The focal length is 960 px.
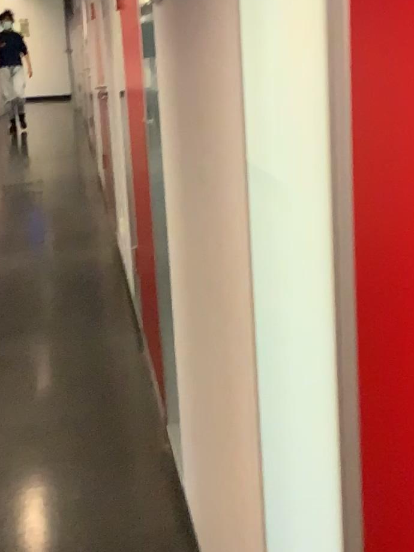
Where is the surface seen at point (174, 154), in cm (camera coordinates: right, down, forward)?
(-7, -25, 194)

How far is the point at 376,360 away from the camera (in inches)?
33.1

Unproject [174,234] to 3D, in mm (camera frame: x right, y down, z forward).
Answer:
(-71, -88, 2055)

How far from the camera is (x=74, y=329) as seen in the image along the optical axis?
182 inches

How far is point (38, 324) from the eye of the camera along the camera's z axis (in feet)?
15.3

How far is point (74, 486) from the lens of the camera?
310cm

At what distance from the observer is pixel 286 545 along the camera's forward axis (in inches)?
54.6

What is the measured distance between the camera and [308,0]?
98 centimetres

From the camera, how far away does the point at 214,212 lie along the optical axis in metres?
1.77

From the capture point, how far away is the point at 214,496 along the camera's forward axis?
2189 millimetres

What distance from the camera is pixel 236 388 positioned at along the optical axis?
179 centimetres

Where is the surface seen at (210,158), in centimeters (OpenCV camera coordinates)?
(1, -21, 173)
